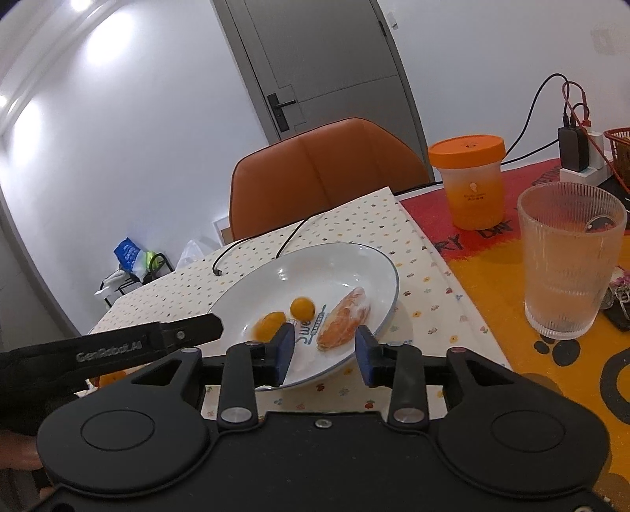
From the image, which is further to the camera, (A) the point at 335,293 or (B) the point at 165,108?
(B) the point at 165,108

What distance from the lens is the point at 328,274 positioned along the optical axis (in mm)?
330

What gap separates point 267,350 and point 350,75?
1678mm

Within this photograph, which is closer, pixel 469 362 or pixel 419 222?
pixel 469 362

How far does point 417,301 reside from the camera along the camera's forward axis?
0.851 ft

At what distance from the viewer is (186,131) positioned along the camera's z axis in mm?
1492

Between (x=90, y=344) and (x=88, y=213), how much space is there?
230.9 centimetres

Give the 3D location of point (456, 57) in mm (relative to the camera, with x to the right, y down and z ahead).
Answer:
(500, -765, 825)

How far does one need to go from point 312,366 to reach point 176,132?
5.759 feet

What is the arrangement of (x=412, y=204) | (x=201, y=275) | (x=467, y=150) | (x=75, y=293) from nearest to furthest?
1. (x=467, y=150)
2. (x=412, y=204)
3. (x=201, y=275)
4. (x=75, y=293)

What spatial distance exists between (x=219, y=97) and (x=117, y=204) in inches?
40.21

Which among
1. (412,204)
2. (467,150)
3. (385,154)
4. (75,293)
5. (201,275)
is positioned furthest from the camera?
(75,293)

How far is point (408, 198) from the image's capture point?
487mm

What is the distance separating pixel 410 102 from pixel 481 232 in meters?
1.466

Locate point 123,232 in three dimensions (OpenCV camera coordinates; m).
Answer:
(-1.443, -0.207, 1.752)

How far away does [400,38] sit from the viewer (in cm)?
119.0

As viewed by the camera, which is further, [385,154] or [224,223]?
[224,223]

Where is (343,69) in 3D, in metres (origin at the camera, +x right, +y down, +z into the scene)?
(0.107, -1.054, 1.377)

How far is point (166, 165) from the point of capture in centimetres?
157.6

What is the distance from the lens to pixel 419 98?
1375 mm

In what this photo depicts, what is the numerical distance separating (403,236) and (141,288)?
58.8 centimetres

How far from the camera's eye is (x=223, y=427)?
52 millimetres

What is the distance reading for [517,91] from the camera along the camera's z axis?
2.013ft
